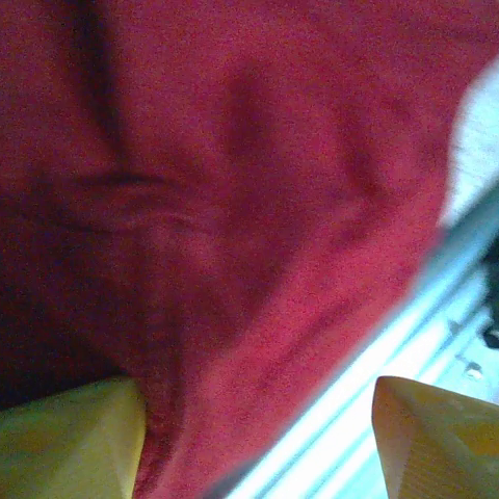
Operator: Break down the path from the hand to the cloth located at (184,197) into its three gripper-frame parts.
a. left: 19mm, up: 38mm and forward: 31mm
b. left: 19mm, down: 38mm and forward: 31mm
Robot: a
